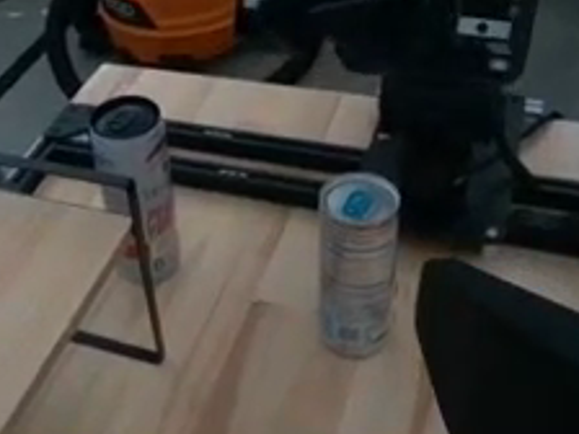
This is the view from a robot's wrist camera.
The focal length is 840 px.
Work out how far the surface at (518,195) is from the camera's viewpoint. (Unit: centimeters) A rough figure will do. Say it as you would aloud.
Seventy-five centimetres.
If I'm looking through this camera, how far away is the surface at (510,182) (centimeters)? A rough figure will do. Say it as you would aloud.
Seventy-five centimetres.
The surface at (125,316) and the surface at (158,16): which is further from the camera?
The surface at (158,16).
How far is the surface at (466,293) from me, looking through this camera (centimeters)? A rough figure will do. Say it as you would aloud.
Ten centimetres.
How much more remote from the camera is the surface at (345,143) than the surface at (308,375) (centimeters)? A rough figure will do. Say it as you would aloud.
Twenty centimetres.
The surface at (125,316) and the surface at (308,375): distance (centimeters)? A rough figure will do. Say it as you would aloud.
Sixteen centimetres.
